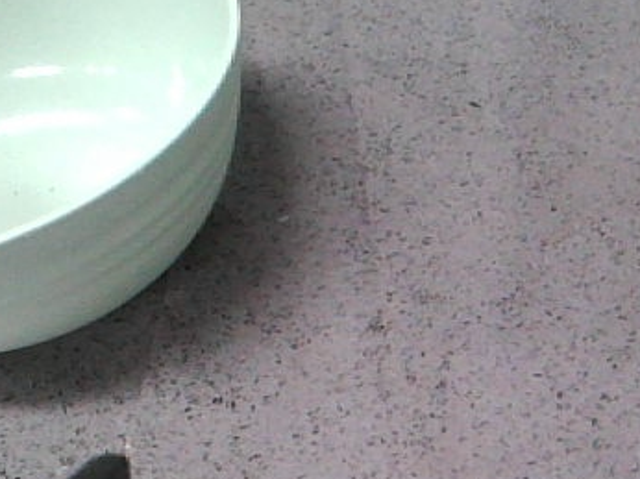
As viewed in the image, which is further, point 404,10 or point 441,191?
point 404,10

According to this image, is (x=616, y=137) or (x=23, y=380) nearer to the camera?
(x=23, y=380)

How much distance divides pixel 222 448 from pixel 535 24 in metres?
0.27

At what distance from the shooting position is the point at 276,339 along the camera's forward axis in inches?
13.32

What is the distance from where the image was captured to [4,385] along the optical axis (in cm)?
33.9

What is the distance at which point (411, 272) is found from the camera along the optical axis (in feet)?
1.16

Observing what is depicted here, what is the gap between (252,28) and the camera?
1.553ft

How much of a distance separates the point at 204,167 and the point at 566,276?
144 millimetres

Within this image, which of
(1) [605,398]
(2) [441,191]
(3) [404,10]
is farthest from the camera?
(3) [404,10]

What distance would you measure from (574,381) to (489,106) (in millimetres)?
152

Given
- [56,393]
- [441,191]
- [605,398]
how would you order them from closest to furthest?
[605,398] → [56,393] → [441,191]

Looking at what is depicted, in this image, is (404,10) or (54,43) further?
(404,10)

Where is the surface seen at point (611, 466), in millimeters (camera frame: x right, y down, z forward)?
(95, 74, 289)

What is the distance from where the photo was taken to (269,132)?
41.8 centimetres

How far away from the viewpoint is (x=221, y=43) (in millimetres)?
331

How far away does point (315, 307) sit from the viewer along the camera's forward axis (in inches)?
13.63

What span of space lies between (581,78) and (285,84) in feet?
0.46

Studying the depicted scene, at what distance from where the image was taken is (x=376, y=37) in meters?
0.46

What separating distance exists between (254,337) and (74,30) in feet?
0.53

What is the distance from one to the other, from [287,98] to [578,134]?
0.14 meters

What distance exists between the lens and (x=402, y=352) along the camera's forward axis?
0.33 meters

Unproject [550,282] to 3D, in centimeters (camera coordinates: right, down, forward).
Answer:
(8.8, 1.6, 34.3)

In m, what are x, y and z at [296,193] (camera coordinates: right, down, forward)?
(-0.010, -0.020, 0.389)
